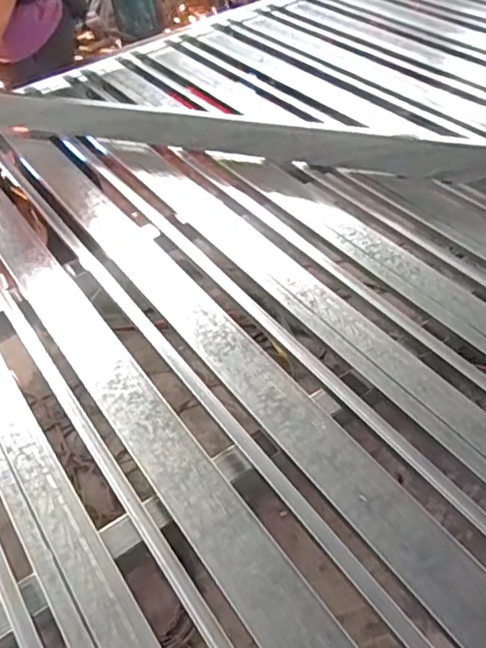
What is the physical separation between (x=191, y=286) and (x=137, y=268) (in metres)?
0.123

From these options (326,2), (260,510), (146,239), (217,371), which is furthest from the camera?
(326,2)

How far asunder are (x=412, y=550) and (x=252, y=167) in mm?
925

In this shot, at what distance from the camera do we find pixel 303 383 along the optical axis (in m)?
0.890

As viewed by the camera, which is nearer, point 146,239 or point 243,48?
point 146,239

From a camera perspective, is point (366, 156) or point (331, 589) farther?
point (366, 156)

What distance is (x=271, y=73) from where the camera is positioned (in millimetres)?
1791

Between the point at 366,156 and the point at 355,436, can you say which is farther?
the point at 366,156

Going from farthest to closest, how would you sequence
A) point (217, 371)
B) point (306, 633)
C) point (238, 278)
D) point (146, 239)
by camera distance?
point (146, 239), point (238, 278), point (217, 371), point (306, 633)

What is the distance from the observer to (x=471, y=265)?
1.008m

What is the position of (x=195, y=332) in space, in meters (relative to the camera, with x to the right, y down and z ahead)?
(-0.073, 0.013, 0.944)

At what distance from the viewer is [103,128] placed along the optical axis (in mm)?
1470

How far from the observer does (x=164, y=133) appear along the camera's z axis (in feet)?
4.645

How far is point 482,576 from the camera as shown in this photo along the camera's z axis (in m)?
0.624

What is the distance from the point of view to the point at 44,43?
172.9 cm

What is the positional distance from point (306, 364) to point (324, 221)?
1.229ft

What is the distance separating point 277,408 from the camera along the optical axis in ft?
2.664

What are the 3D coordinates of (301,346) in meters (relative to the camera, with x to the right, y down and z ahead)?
(0.086, 0.033, 0.889)

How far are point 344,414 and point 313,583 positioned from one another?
23.1cm

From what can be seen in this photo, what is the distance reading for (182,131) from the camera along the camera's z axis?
1.389 metres

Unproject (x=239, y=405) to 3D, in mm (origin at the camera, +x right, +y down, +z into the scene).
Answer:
(-5, 110, 829)

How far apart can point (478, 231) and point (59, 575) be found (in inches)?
33.25

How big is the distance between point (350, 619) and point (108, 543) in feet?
1.195
